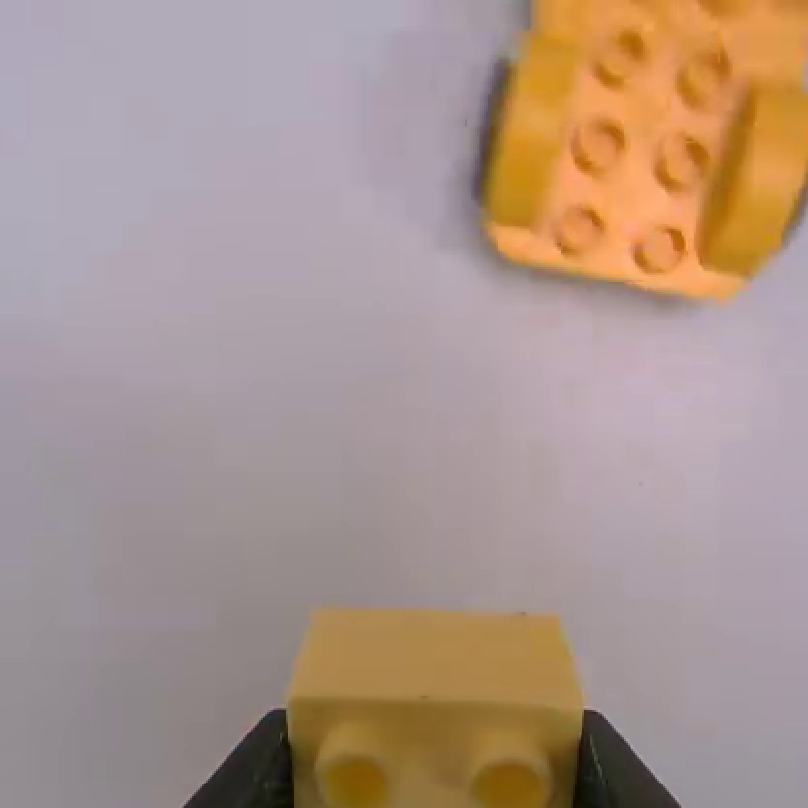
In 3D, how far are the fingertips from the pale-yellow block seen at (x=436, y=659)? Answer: 0.013 m
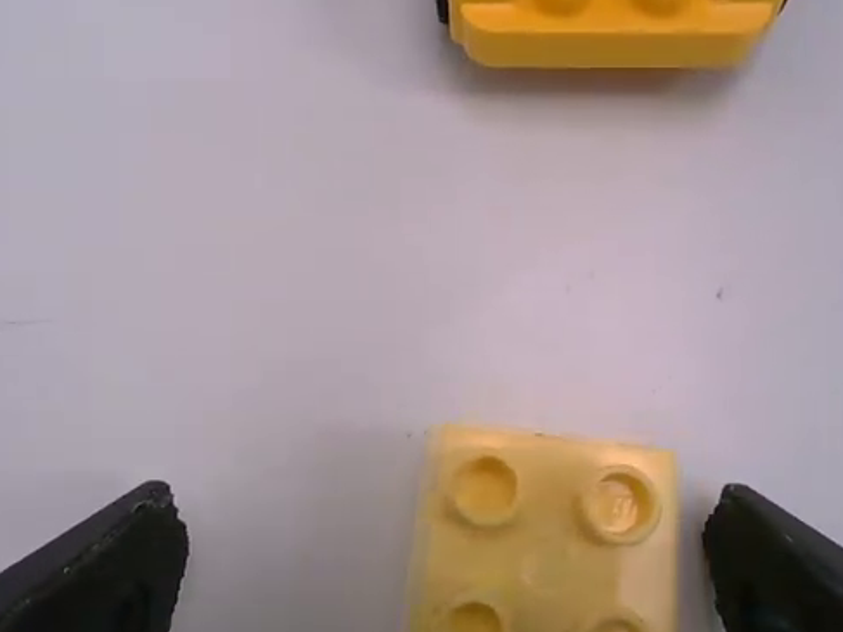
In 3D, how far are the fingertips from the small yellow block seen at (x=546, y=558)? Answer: 0.017 m
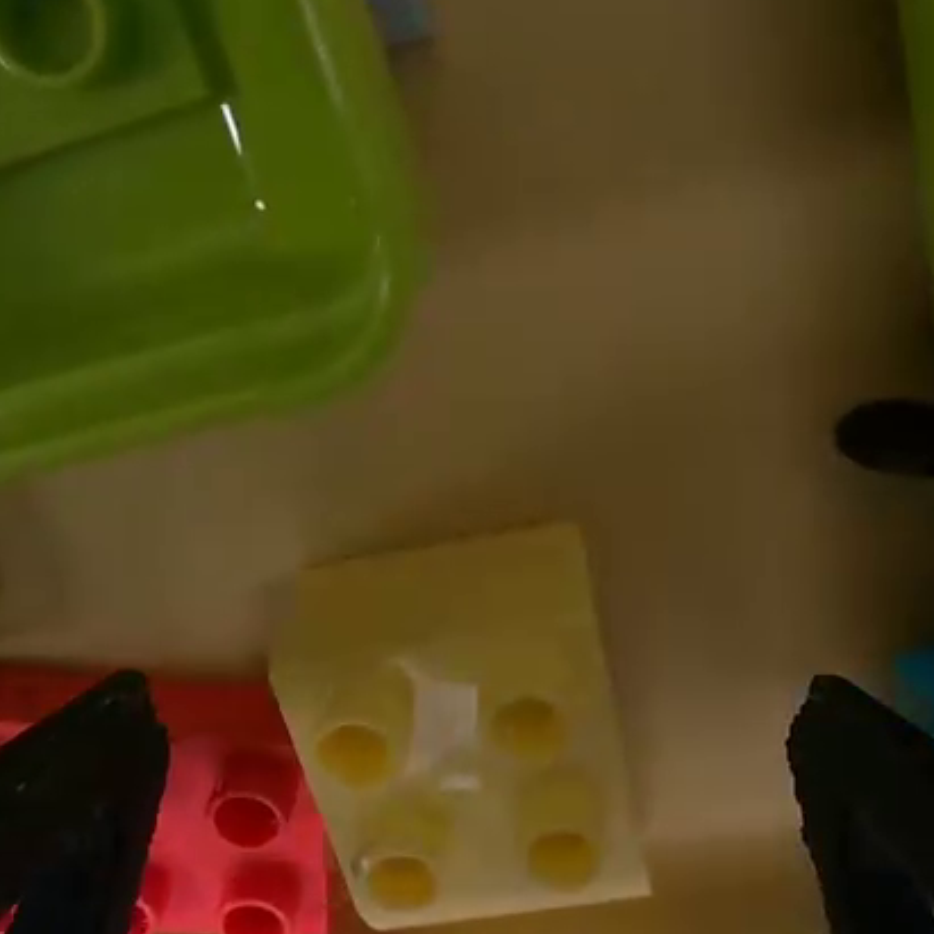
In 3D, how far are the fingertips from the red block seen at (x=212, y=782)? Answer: 0.031 m
